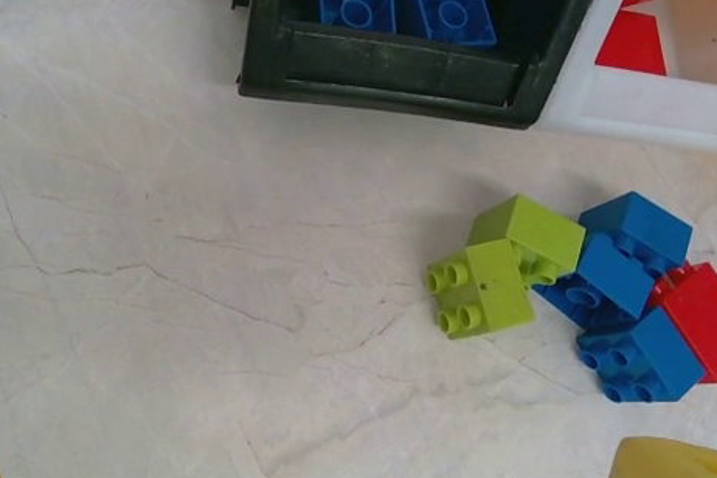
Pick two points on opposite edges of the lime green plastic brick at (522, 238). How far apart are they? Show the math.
Real span ≈ 4.2 cm
Edge pixels: (479, 216), (575, 266)
Apparent span = sqrt((575 - 479)^2 + (266 - 216)^2) = 108 px
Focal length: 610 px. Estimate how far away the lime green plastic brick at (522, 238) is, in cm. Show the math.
Distance = focal length * real span / apparent span = 610 * 4.2 / 108 = 23.7 cm
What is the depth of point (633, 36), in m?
0.26
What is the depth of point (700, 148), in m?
0.27
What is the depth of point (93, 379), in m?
0.21
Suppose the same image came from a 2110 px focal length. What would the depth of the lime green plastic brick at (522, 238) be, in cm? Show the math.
Distance = focal length * real span / apparent span = 2110 * 4.2 / 108 = 82.1 cm
